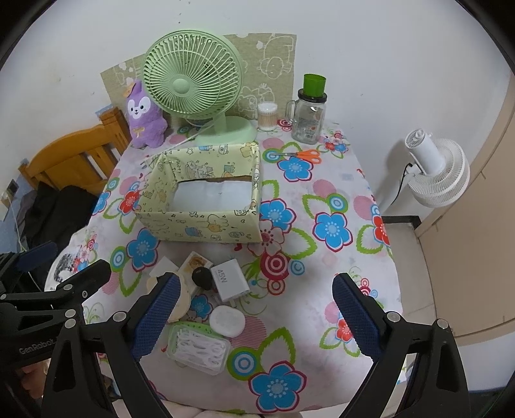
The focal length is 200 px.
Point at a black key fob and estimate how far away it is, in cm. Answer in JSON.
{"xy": [202, 277], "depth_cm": 29.1}
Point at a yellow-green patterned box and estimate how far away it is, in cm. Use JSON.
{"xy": [206, 225], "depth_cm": 28.8}
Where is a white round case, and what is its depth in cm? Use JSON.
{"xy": [228, 321], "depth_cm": 26.3}
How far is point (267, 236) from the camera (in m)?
0.36
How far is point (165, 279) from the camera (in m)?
0.10
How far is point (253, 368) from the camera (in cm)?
23.8
